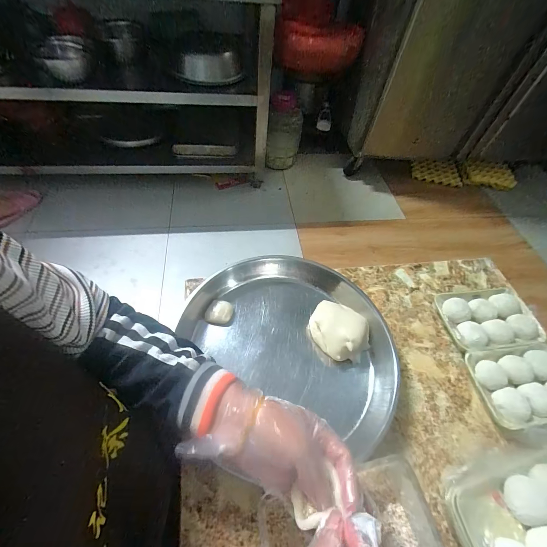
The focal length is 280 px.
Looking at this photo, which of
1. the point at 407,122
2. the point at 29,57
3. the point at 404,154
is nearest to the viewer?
the point at 29,57

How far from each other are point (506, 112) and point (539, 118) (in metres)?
0.214

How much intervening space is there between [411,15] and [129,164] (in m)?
1.265

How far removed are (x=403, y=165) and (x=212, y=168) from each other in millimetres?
1039

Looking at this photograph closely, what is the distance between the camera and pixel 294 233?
4.432 feet

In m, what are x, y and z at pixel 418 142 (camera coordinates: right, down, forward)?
(0.741, -0.669, 1.429)

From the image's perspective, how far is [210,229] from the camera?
1.321 m

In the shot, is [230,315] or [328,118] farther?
[328,118]

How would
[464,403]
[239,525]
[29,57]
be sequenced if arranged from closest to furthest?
[239,525], [464,403], [29,57]

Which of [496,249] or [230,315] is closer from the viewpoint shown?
[230,315]

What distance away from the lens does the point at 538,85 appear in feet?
4.050

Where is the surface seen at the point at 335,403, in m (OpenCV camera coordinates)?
(0.097, 0.203, 0.436)

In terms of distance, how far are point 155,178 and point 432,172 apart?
151.4 centimetres

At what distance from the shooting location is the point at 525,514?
0.345 meters

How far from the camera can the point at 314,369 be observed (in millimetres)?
467

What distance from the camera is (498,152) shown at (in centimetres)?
148.5

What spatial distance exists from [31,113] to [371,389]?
1.702m

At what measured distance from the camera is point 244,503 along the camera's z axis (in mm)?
354

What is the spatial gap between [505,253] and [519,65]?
0.796 m

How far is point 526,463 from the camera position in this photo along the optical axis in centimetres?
37.3

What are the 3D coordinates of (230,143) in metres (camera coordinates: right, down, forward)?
(-0.216, -0.652, 1.397)

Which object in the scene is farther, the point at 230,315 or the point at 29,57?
the point at 29,57

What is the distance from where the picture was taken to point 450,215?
148.7cm
